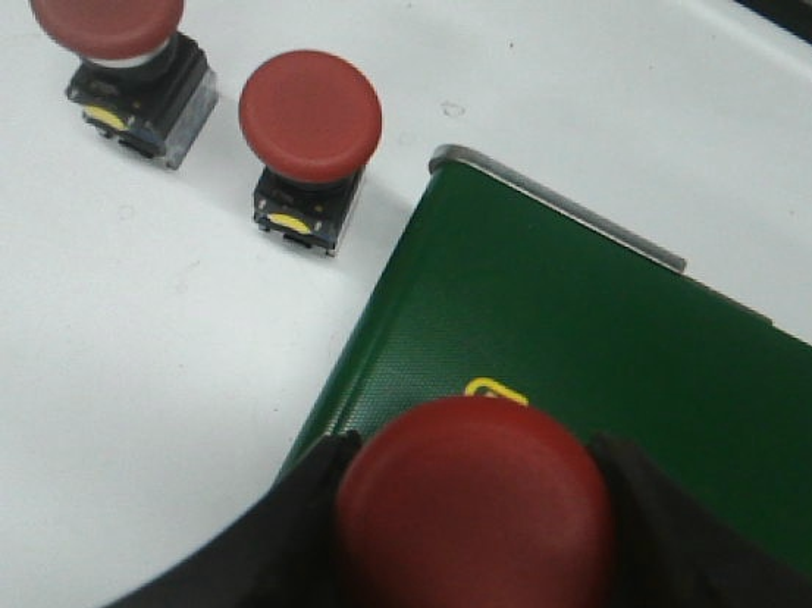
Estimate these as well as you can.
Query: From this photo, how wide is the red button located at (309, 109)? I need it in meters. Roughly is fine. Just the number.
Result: 0.04
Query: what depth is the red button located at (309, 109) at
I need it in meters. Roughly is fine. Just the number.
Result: 0.20
